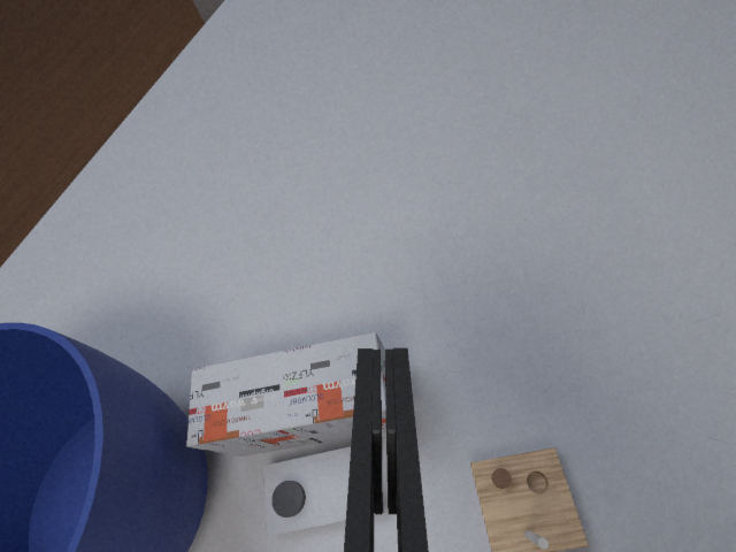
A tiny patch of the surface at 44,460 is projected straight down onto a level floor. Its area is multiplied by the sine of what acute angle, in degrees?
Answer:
Around 19 degrees
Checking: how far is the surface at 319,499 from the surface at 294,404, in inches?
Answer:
Around 3 inches
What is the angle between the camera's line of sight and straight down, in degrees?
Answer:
Around 30 degrees
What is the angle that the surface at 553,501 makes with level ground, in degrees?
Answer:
Around 0 degrees
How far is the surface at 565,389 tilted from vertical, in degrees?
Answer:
Around 90 degrees
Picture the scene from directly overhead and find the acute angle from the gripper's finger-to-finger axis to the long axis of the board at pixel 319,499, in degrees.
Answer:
Around 10 degrees
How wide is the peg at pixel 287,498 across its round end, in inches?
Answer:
Around 1 inch
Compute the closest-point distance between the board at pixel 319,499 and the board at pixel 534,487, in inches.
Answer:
Around 3 inches
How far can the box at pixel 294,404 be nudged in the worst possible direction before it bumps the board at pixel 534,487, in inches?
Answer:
Around 2 inches
